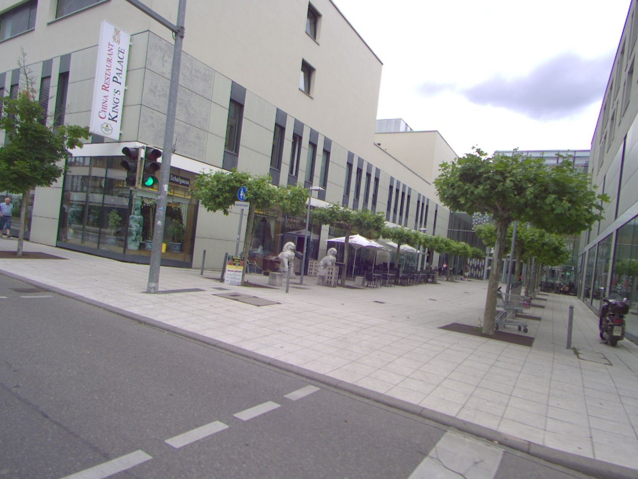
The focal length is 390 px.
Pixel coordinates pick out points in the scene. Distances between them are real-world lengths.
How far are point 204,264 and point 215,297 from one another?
546cm

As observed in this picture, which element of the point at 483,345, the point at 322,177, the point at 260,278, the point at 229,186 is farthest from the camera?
the point at 322,177

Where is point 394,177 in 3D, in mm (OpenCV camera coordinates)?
(6532, -5175, 34018)

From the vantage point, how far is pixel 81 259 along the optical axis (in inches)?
525

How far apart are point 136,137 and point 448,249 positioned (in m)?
25.4

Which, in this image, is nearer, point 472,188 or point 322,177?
point 472,188

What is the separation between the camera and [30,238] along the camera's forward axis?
693 inches

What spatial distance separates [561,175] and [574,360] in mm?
3364

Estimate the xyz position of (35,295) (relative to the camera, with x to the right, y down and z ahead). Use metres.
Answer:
(-5.32, 1.02, 7.56)

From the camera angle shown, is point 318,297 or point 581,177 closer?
point 581,177

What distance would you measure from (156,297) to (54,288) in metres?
2.01

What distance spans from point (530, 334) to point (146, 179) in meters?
9.91

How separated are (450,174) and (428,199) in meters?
35.0

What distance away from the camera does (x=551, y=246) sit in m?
14.3

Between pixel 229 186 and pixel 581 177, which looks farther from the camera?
pixel 229 186

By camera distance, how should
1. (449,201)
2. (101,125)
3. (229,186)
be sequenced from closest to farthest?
(449,201)
(229,186)
(101,125)

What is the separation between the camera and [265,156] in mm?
19519

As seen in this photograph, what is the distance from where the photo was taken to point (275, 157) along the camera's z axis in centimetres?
2310

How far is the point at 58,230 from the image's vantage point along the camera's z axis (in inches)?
644

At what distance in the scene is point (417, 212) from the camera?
134ft

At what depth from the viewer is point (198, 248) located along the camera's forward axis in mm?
16515

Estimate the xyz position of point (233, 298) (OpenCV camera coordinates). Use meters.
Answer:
(-1.99, 1.33, 9.23)

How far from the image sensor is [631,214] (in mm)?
13851
